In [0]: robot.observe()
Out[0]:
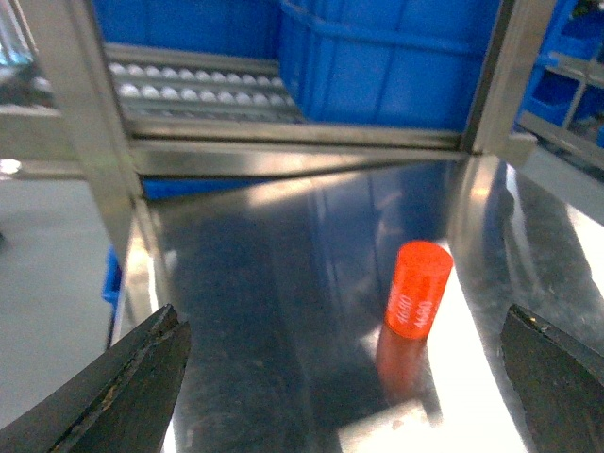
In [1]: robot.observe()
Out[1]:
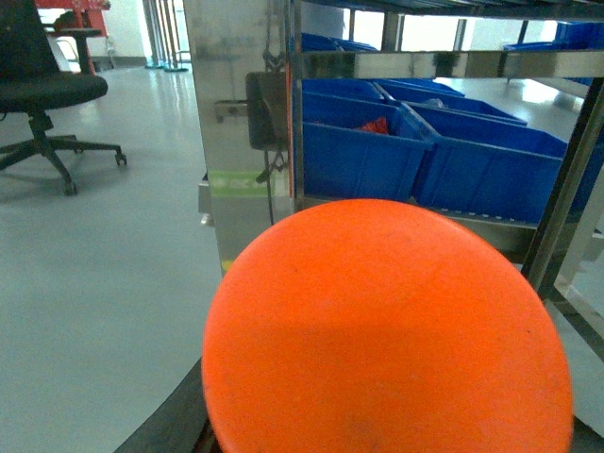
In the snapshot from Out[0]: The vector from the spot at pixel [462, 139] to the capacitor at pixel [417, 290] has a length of 48.1 centimeters.
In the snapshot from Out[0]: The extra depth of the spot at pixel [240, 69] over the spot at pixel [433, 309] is 61.1 centimeters.
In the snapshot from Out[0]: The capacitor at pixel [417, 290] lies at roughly 32.0 centimeters from the camera.
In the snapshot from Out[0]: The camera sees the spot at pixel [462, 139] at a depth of 70.0 centimeters.
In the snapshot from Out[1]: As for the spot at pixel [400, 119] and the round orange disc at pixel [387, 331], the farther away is the spot at pixel [400, 119].
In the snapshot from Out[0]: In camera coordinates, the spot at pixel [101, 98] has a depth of 46.4 centimeters.
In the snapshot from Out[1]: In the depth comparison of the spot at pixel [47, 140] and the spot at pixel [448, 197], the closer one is the spot at pixel [448, 197].
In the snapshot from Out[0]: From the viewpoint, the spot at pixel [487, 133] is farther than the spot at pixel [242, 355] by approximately 32.0 centimeters.
